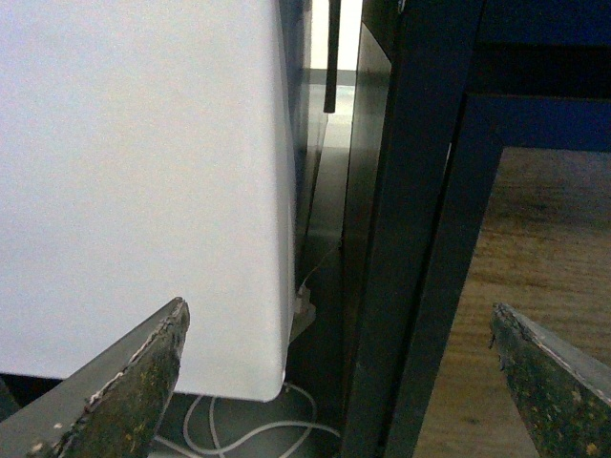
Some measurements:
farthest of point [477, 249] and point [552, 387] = point [477, 249]
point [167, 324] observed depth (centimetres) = 8.7
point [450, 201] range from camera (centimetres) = 24.6
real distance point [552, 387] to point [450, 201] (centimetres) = 18.1
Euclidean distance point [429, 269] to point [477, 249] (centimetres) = 4.1
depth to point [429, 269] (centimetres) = 27.7
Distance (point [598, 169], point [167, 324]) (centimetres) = 27.6
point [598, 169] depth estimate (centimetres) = 24.2
